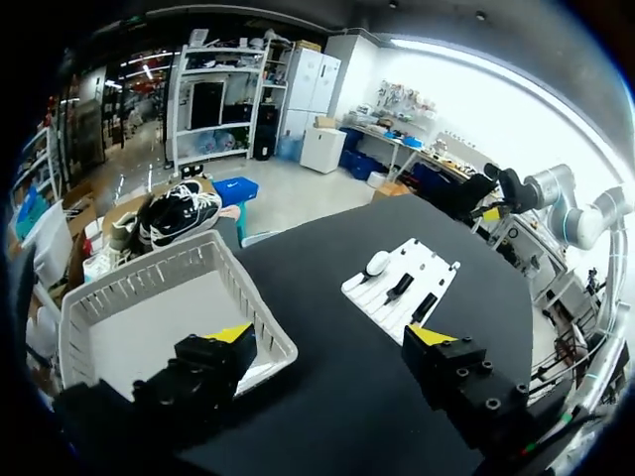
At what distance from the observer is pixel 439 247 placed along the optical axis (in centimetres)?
56.8

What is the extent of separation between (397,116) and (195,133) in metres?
3.154

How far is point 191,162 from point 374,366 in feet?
10.770

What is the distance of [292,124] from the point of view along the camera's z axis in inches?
111.34

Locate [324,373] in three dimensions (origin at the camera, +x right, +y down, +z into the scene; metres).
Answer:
(-0.010, 0.171, 0.253)

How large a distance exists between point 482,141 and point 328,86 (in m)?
2.569

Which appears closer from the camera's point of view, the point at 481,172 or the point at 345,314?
the point at 345,314

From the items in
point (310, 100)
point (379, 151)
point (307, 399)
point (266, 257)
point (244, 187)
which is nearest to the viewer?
point (307, 399)

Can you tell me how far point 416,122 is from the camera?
2711 mm

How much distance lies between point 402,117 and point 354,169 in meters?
1.285

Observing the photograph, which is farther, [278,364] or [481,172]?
[481,172]

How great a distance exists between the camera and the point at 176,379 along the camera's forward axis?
0.155 ft

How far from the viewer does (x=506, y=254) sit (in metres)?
2.072

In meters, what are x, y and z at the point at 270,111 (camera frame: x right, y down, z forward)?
(-0.928, -2.080, 2.555)

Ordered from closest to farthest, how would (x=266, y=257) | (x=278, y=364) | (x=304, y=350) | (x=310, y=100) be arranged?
(x=278, y=364)
(x=304, y=350)
(x=266, y=257)
(x=310, y=100)

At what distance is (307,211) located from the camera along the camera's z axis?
199.4 cm

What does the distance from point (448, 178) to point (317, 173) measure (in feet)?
6.065

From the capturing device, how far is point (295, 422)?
190 millimetres

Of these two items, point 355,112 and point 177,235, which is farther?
point 355,112

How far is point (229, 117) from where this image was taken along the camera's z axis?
2262 millimetres

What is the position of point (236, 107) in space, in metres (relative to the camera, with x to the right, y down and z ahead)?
(-1.342, -2.001, 2.219)

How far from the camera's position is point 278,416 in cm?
19.3

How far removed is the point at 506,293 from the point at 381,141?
3.324 m
